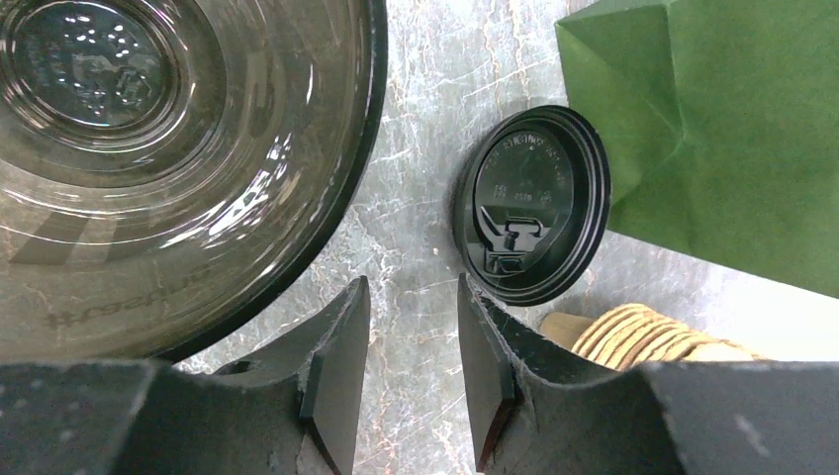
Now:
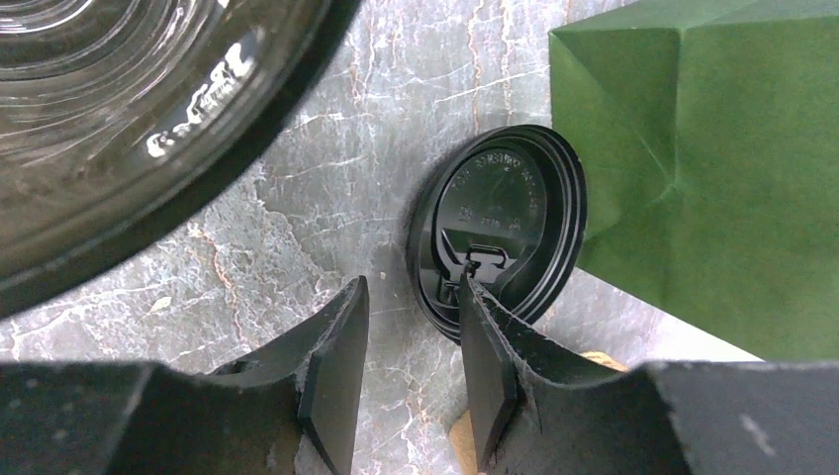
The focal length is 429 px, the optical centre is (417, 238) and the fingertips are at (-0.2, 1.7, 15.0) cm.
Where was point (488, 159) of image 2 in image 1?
[514, 141]
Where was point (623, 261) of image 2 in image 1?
[650, 218]
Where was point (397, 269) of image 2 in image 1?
[447, 244]
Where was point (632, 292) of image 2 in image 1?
[663, 245]
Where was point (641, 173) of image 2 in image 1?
[653, 135]
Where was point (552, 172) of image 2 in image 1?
[573, 146]
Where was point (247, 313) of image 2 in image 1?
[329, 289]
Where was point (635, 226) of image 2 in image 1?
[656, 183]
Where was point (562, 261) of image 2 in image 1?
[593, 225]
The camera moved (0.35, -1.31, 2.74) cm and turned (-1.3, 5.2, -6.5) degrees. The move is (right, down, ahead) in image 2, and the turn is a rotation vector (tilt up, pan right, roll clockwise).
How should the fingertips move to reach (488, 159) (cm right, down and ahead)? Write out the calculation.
Match in image 1: (514, 141)
Lens distortion: small
With the camera's turn undone = (514, 141) rotated by (1.3, -5.2, 6.5) degrees = (485, 142)
Shift in y = 142 - 159 = -17 px
Pixels from centre = 142 - 238 = -96 px
Depth = (focal length × move down - pixels from centre × move ahead) / shift = (429 × (-1.31) - (-96) × 2.74) / (-17) = (-561.99 - (-263.04)) / (-17) = -298.95 / (-17) = 17.6 cm
Right of the camera = (x - centre x) × depth / focal length = (488 - 417) × 17.6 / 429 = 2.9 cm
Down from the camera = (y - centre y) × depth / focal length = (159 - 238) × 17.6 / 429 = -3.2 cm
Offset = (right, down, depth) - fingertips = (2.9, -3.2, 17.6) - (-0.2, 1.7, 15.0) = (3.1, -4.9, 2.6) cm
Is that point where the fingertips would close? no
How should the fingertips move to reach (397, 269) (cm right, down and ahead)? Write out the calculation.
Match in image 1: (447, 244)
Lens distortion: small
With the camera's turn undone = (447, 244) rotated by (1.3, -5.2, 6.5) degrees = (408, 235)
Shift in y = 235 - 269 = -34 px
Pixels from centre = 235 - 238 = -3 px
Depth = (focal length × move down - pixels from centre × move ahead) / shift = (429 × (-1.31) - (-3) × 2.74) / (-34) = (-561.99 - (-8.22)) / (-34) = -553.77 / (-34) = 16.3 cm
Right of the camera = (x - centre x) × depth / focal length = (397 - 417) × 16.3 / 429 = -0.8 cm
Down from the camera = (y - centre y) × depth / focal length = (269 - 238) × 16.3 / 429 = 1.2 cm
Offset = (right, down, depth) - fingertips = (-0.8, 1.2, 16.3) - (-0.2, 1.7, 15.0) = (-0.6, -0.5, 1.3) cm
Is that point where the fingertips would close? maybe
